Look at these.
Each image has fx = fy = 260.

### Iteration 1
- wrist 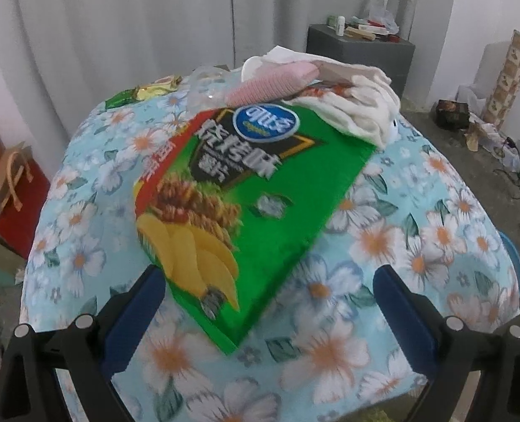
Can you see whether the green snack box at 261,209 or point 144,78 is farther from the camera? Point 144,78

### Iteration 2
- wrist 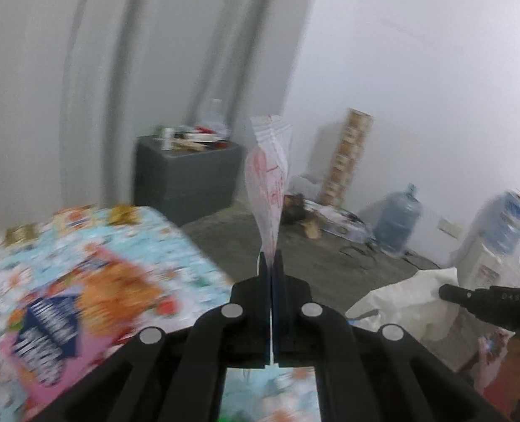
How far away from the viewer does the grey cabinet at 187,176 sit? 1215 millimeters
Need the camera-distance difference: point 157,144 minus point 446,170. -238 millimeters
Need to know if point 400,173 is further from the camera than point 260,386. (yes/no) Yes

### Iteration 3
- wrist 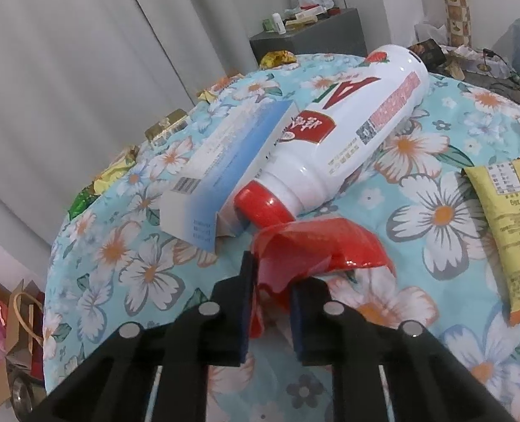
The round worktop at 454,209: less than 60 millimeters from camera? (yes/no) No
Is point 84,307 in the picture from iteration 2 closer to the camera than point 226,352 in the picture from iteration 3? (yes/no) No
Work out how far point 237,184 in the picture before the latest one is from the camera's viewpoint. 1625 millimeters

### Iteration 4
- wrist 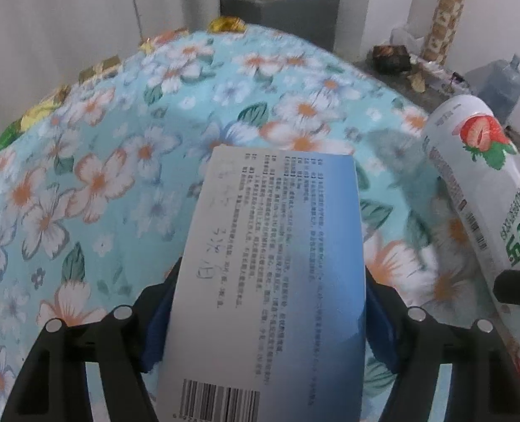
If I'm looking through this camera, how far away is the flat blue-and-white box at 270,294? 87 millimeters
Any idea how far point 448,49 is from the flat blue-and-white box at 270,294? 1874 millimeters
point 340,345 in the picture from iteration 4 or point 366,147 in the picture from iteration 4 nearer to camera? Point 340,345 in the picture from iteration 4
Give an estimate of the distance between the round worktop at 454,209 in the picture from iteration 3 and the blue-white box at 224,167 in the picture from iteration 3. 171 millimeters
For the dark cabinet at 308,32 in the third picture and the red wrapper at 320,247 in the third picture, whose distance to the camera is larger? The dark cabinet
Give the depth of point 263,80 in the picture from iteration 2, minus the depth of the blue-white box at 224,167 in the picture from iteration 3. 1252 millimeters
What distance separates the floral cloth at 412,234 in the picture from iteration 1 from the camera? 232 millimeters
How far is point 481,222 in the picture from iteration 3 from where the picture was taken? 120 millimeters
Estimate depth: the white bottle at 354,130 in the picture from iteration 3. 153 millimeters
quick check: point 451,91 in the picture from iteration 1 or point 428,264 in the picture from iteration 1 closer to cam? Point 428,264 in the picture from iteration 1
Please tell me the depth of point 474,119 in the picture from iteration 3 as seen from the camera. 170 millimeters
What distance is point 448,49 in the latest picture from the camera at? 1078 millimeters
